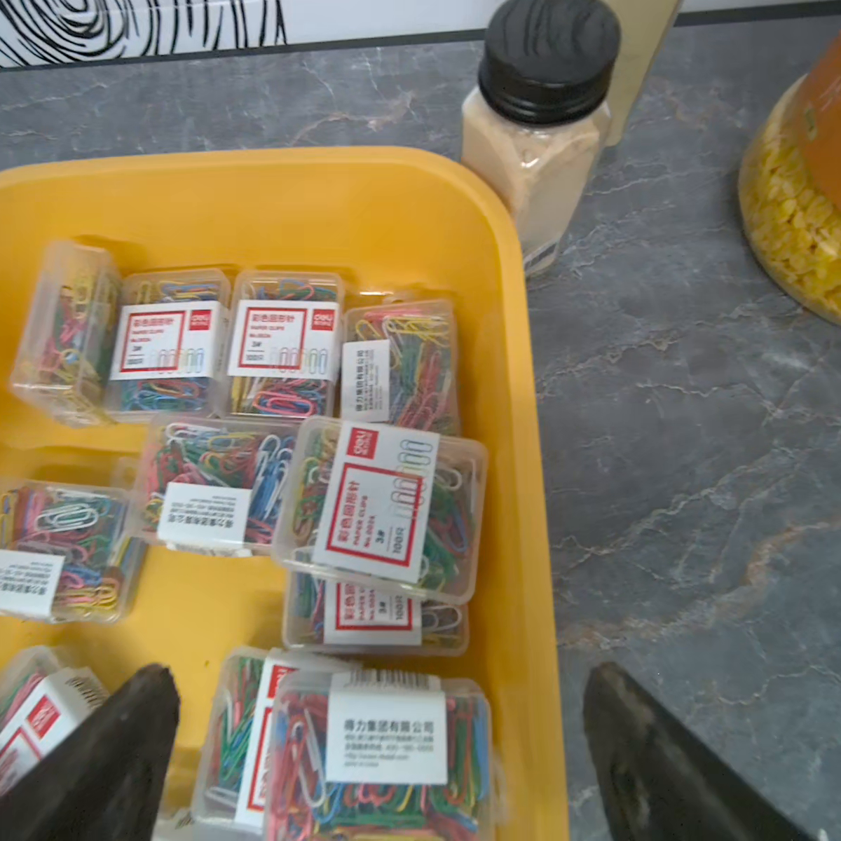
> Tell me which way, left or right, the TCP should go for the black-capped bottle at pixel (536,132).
right
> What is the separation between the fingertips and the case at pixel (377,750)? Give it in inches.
2.4 inches
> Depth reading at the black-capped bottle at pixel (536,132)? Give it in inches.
6.2 inches
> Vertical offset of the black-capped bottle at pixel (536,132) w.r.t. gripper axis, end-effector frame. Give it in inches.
up by 3.9 inches
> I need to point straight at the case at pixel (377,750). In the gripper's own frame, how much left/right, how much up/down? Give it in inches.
left by 0.1 inches / down by 2.2 inches
